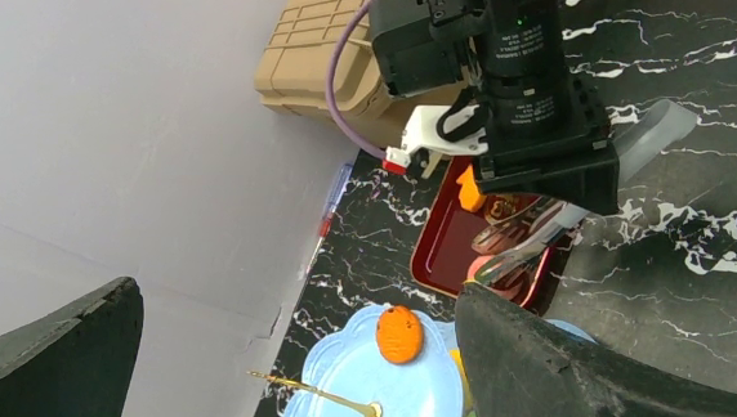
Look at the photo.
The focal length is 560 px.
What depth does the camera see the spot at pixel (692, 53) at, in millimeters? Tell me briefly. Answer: In this image, the depth of the spot at pixel (692, 53) is roughly 564 millimeters.
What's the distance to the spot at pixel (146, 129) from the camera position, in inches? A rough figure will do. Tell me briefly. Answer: Relative to the camera, the spot at pixel (146, 129) sits at a depth of 28 inches.
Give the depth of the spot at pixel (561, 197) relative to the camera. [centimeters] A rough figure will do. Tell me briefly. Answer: The depth of the spot at pixel (561, 197) is 45 centimeters.
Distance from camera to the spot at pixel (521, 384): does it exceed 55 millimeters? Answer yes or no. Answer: yes
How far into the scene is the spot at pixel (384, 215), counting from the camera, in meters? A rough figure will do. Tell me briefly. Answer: The distance from the camera to the spot at pixel (384, 215) is 0.78 meters.
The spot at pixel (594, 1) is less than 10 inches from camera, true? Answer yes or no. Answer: no
